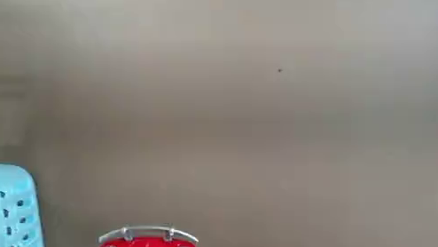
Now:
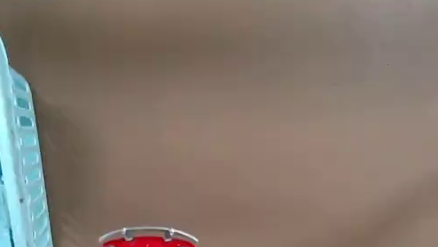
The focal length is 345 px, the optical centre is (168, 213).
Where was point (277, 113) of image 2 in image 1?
[274, 198]
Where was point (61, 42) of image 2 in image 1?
[62, 137]
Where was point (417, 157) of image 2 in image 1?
[419, 239]
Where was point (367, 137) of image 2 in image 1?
[366, 220]
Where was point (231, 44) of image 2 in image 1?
[226, 135]
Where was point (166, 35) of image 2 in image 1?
[162, 129]
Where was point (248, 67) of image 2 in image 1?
[243, 156]
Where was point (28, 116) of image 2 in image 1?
[30, 211]
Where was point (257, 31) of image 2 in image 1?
[251, 122]
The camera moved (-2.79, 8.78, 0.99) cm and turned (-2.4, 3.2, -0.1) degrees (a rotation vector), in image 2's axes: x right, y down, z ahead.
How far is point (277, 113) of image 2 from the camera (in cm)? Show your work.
In image 1: (274, 198)
Lens distortion: small
Without the rotation = (274, 198) rotated by (2.4, -3.2, 0.1) degrees = (254, 184)
Shift in y = 184 - 113 = 71 px
Pixels from centre = 184 - 213 = -29 px
Depth = (focal length * move down - pixels from centre * move ahead) / shift = (345 * 8.78 - (-29) * 0.99) / 71 = (3029.1 - (-28.71)) / 71 = 3057.81 / 71 = 43.1 cm
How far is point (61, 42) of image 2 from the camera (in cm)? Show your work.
In image 1: (62, 137)
Lens distortion: small
Without the rotation = (62, 137) rotated by (2.4, -3.2, 0.1) degrees = (39, 120)
Shift in y = 120 - 42 = 78 px
Pixels from centre = 120 - 213 = -93 px
Depth = (focal length * move down - pixels from centre * move ahead) / shift = (345 * 8.78 - (-93) * 0.99) / 78 = (3029.1 - (-92.07)) / 78 = 3121.17 / 78 = 40.0 cm
